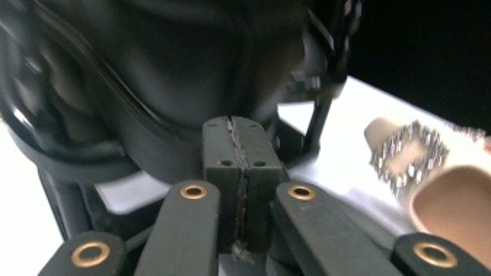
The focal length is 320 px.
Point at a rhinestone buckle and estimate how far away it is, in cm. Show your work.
Pixel: (413, 132)
Edges: (392, 134), (425, 176)
Size in the image = sqrt((425 - 392)^2 + (176 - 134)^2) = 53 px
True size ≈ 4.2 cm
Depth = focal length * true size / size in the image = 320 * 4.2 / 53 = 25.4 cm
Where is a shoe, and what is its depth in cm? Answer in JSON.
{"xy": [453, 184], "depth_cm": 24.8}
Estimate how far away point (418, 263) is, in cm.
5.6
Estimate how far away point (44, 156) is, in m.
0.172
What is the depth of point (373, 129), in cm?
27.8
